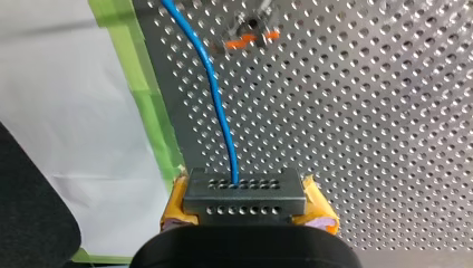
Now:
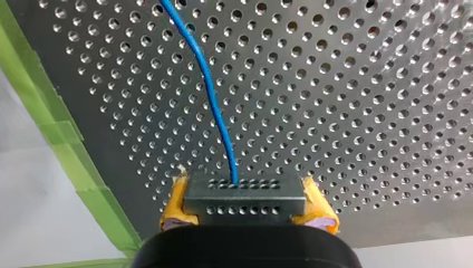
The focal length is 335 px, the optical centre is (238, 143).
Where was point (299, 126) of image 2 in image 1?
[344, 191]
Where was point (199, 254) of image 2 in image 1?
on the gripper
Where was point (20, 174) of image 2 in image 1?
[135, 195]
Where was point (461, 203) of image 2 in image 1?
[457, 255]
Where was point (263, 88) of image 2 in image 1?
[323, 165]
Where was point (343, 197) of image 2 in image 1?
[369, 240]
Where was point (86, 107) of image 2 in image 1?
[196, 161]
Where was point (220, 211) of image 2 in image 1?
moved
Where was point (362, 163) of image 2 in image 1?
[386, 220]
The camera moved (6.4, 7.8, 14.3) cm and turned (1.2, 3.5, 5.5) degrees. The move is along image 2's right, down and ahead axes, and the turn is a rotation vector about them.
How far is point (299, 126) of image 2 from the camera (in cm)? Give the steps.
In image 1: (344, 191)
Lens distortion: small
Corrected for the turn = (344, 191) rotated by (-1.2, -3.5, -5.5) degrees = (327, 188)
Parallax in y = 188 - 126 = 62 px
Pixels from centre = 188 - 143 = 45 px
Depth = (focal length * move down - pixels from centre * move ahead) / parallax = (335 * 7.8 - 45 * 14.3) / 62 = (2613 - 643.5) / 62 = 1969.5 / 62 = 31.8 cm
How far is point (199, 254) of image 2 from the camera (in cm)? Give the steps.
In image 1: it moves with the camera, so can't triangulate
Estimated depth: about 7.8 cm
